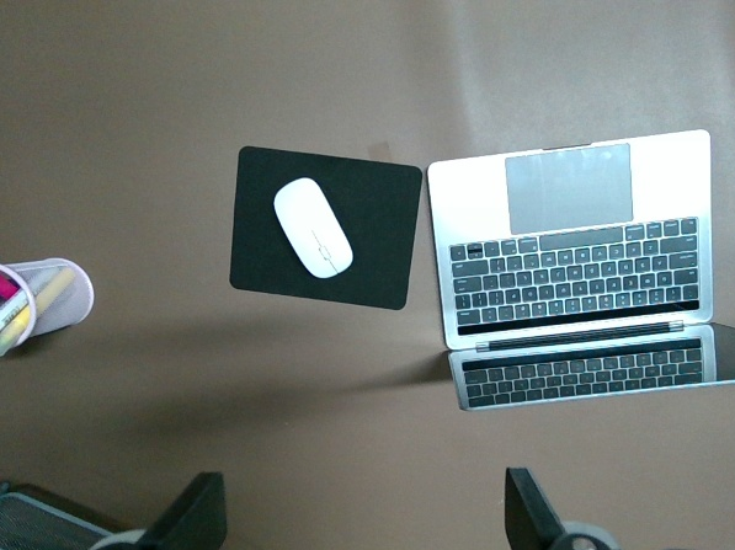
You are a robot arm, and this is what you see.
the laptop at x=579, y=271 distance along gripper axis: 14.7 inches
left/right shift for the laptop at x=579, y=271: right 8.3 inches
